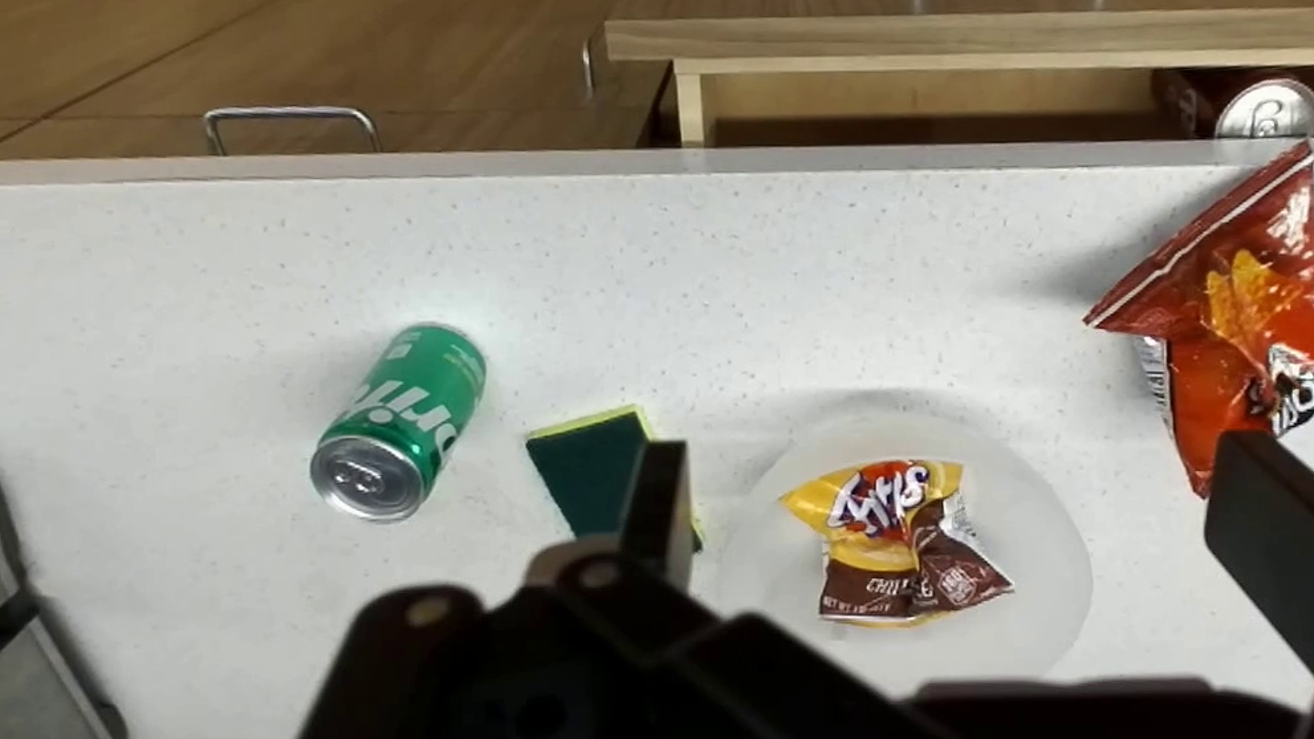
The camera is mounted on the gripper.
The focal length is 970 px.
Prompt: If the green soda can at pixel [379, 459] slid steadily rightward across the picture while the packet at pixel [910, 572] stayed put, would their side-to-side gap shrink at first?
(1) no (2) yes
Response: 2

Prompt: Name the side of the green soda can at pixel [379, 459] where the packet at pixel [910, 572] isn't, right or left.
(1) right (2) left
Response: 2

